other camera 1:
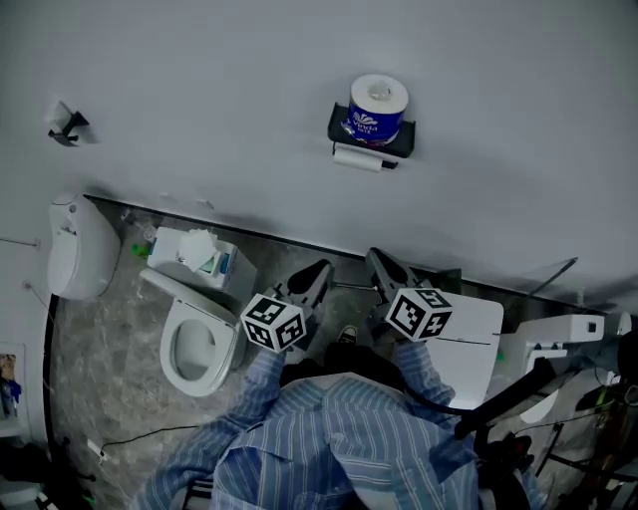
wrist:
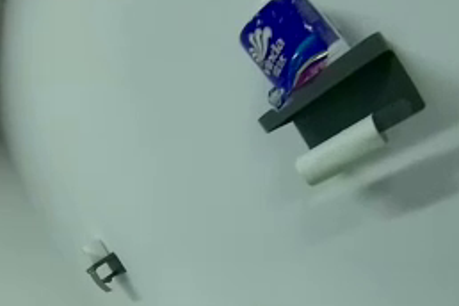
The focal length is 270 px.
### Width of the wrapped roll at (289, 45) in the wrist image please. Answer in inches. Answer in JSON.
{"result_in": 3.6}

